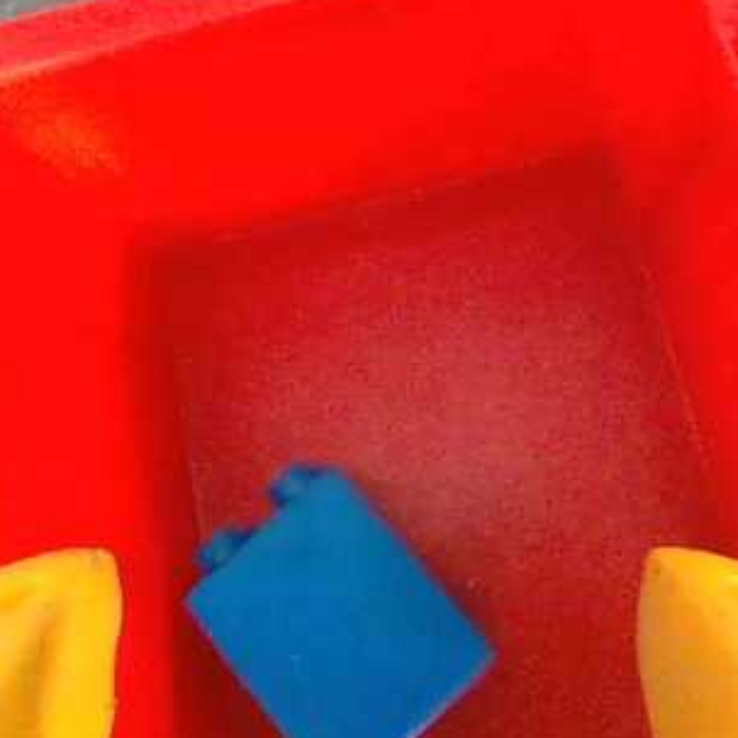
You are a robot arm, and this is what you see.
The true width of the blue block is 4 centimetres.
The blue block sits 15 centimetres from the camera.
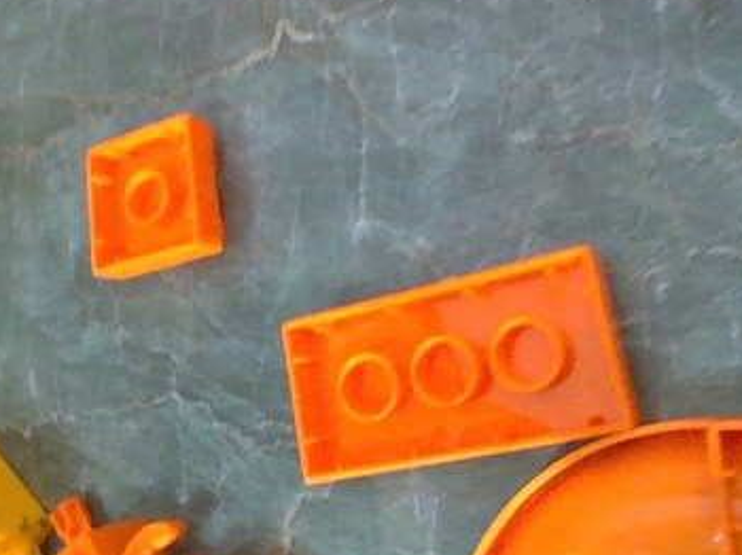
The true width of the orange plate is 3 centimetres.
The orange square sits 20 centimetres from the camera.
